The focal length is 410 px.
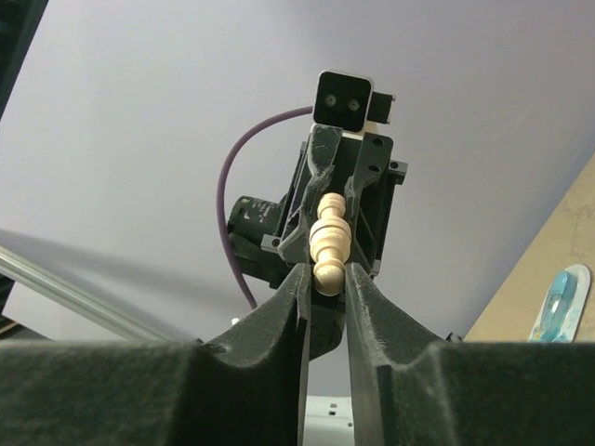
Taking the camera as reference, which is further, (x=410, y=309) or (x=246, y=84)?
(x=410, y=309)

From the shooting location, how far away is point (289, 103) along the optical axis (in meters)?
0.684

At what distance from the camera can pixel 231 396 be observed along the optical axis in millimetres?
46

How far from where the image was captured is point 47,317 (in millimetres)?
1019

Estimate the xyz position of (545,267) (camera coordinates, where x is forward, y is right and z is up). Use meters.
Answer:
(0.577, 0.375, -0.067)

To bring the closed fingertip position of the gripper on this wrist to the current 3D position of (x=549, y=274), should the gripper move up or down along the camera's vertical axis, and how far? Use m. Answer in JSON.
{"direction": "down", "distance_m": 0.057}

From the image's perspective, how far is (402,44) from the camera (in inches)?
25.21

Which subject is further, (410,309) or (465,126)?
(410,309)

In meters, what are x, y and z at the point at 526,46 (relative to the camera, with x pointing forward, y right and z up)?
(0.613, 0.365, 0.281)

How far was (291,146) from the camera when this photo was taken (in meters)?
0.693

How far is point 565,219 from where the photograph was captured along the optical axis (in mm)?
583

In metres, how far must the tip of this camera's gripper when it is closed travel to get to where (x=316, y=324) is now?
0.224

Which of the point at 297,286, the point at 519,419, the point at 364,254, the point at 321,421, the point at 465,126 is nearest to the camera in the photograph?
the point at 519,419

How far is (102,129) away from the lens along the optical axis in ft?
2.410

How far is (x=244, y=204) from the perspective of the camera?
1.176 feet

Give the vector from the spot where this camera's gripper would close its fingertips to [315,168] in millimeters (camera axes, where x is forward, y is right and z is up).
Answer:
(105, 0, 52)

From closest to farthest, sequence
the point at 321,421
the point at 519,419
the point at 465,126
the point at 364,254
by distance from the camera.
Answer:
the point at 519,419, the point at 364,254, the point at 321,421, the point at 465,126

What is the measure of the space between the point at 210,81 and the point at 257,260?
438mm

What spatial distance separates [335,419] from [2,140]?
2.448 ft

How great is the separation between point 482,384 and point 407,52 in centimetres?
69.5

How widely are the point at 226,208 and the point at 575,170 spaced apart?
603mm

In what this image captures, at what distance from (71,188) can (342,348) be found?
582 mm

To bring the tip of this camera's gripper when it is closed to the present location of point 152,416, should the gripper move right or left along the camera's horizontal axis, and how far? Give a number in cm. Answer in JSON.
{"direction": "left", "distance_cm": 2.2}

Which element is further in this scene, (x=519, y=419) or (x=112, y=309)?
(x=112, y=309)

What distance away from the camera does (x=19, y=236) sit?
0.806 meters

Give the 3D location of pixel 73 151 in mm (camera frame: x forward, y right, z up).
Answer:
(751, -395, 126)

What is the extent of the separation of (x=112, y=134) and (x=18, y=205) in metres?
0.239
